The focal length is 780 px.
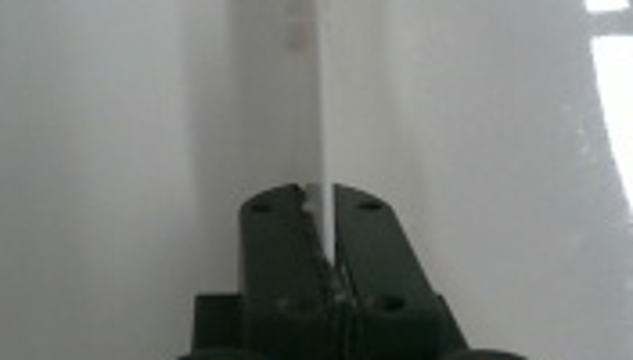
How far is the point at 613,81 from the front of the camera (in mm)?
198

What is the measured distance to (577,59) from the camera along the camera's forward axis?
198 millimetres

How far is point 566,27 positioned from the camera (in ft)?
0.650

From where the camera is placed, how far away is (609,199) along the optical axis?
0.640ft

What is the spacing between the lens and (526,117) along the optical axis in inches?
7.69

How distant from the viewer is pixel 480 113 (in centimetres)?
19.4

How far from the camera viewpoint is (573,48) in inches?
7.79

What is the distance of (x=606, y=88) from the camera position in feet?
0.648

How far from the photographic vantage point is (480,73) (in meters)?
0.195
